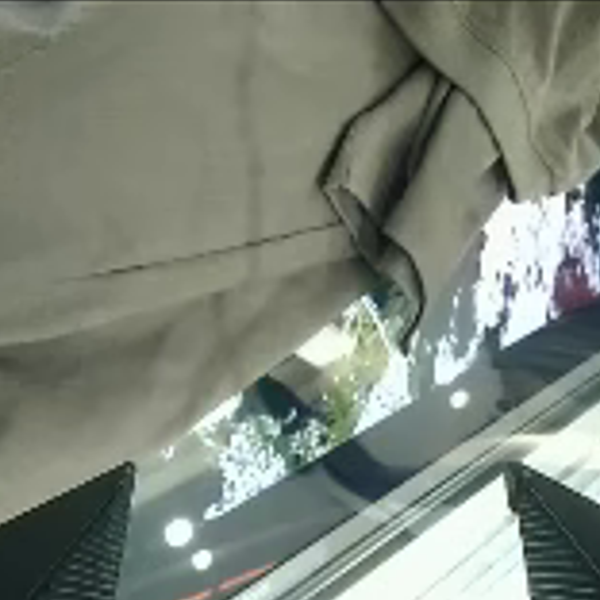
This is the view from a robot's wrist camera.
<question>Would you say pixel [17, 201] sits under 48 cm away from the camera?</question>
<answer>yes</answer>
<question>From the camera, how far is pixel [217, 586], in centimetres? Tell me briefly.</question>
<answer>From where the picture was taken, pixel [217, 586] is about 37.0 cm away.</answer>
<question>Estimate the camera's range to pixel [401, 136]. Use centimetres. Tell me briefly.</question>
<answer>Relative to the camera, pixel [401, 136] sits at a depth of 39.3 cm.</answer>
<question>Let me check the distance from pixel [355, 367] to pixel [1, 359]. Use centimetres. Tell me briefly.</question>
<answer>The direct distance between pixel [355, 367] and pixel [1, 359] works out to 16.7 cm.</answer>
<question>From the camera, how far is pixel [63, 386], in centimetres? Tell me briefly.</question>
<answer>Pixel [63, 386] has a depth from the camera of 31.3 cm.</answer>
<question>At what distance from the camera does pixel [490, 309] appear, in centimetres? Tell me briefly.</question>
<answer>From the viewpoint of this photo, pixel [490, 309] is 47.8 cm away.</answer>
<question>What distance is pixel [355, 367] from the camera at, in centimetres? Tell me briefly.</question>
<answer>From the lens, pixel [355, 367] is about 41.4 cm away.</answer>
